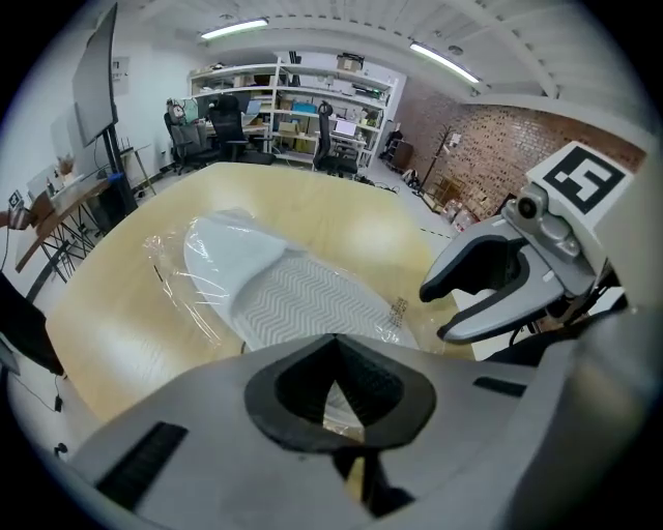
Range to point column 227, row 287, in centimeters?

12.8 cm

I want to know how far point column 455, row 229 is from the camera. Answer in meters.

2.164 m

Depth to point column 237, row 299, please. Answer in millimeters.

124 mm

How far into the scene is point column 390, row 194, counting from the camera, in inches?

17.3 in

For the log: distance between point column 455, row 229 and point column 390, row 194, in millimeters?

2538 mm

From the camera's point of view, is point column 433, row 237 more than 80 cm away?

Yes

